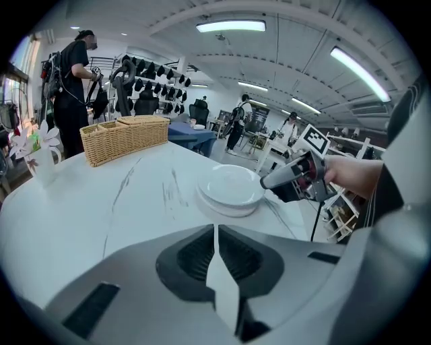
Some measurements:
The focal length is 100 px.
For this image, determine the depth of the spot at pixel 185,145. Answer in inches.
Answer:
40.6 in, roughly.
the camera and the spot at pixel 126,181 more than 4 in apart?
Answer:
yes
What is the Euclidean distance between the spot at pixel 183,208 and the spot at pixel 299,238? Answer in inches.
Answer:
They're about 10.4 in apart.
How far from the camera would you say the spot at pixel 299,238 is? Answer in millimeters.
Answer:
165 mm from the camera.
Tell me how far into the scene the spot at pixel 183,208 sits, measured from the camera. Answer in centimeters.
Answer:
17.6 cm from the camera.
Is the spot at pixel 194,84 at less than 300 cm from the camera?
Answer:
no
